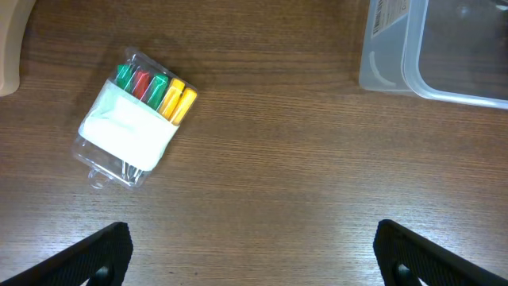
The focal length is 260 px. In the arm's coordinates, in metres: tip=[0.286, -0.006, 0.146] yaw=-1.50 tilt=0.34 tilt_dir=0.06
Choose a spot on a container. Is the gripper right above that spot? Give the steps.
Container: at (145, 99)
Going straight down, the gripper lands at: (253, 160)
Gap right in the picture ~ -0.092 m
Gap up in the picture ~ 0.057 m
Picture right, in the arm's axes = (cos(yaw), sin(yaw)) = (cos(-1.50), sin(-1.50)) = (0.071, -0.997)
Picture up, in the arm's axes = (-sin(yaw), cos(yaw)) = (0.997, 0.071)
Move = gap right * picture right + gap up * picture up = -0.092 * (0.071, -0.997) + 0.057 * (0.997, 0.071) = (0.050, 0.096) m
New position = tip + move = (0.286, -0.006) + (0.050, 0.096) = (0.336, 0.090) m
Distance to move = sqrt(0.050**2 + 0.096**2) = 0.108 m
Lined up (within 0.02 m)? 0.108 >= 0.02, so no
